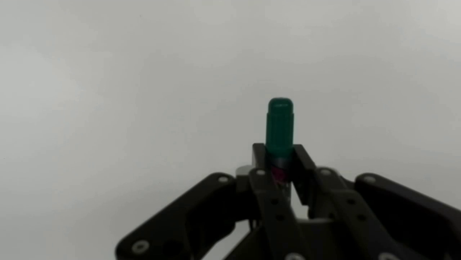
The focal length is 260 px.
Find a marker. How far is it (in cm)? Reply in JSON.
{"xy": [281, 116], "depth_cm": 15.7}
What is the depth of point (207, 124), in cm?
31.4
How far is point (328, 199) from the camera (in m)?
0.10
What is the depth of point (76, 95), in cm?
31.9
